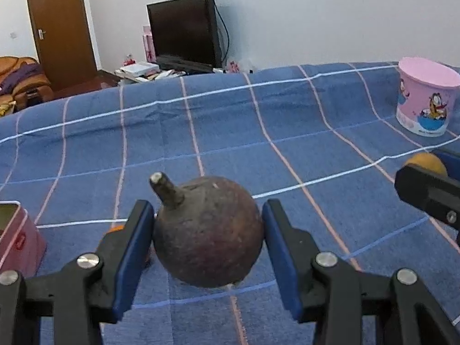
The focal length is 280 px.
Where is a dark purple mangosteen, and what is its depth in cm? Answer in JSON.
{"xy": [208, 234], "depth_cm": 9.7}
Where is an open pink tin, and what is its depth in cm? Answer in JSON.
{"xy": [24, 234], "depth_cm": 18.3}
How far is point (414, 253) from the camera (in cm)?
15.4
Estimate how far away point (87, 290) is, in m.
0.064
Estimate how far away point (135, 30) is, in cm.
269.6
